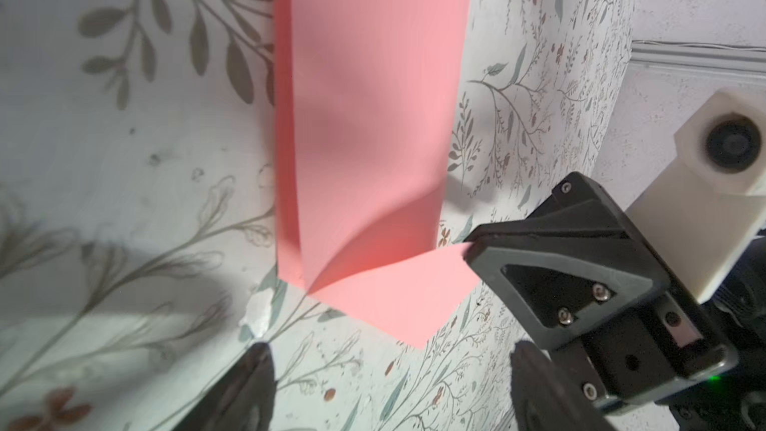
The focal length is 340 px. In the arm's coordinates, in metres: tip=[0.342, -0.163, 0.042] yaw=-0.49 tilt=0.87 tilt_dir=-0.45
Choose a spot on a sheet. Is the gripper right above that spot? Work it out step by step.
Sheet: pixel (369, 78)
Where the gripper would land: (304, 291)
Offset right in the image: about 0.034 m
Offset up in the image: about 0.064 m
Image right, in the arm's axes = (cos(yaw), sin(yaw)) = (cos(-0.49), sin(-0.49)) = (0.882, -0.471)
Image up, in the arm's axes = (-sin(yaw), cos(yaw)) = (0.471, 0.882)
Move = offset right * image right + offset up * image up = 0.034 * (0.882, -0.471) + 0.064 * (0.471, 0.882) = (0.060, 0.040) m
Target = tip + move = (0.342, -0.163) + (0.060, 0.040) = (0.402, -0.123) m
Distance to move = sqrt(0.060^2 + 0.040^2) = 0.072 m
Lined up (within 0.02 m)? 0.072 >= 0.02, so no
